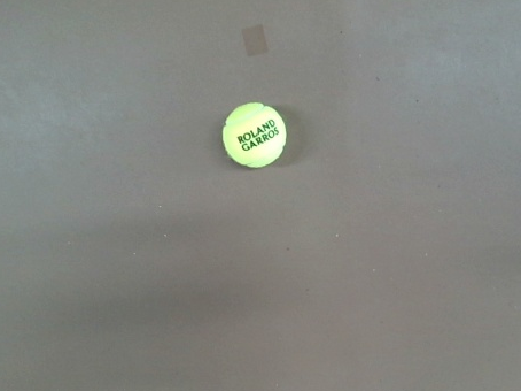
the tennis ball located at column 255, row 133 breadth:
6.6 cm
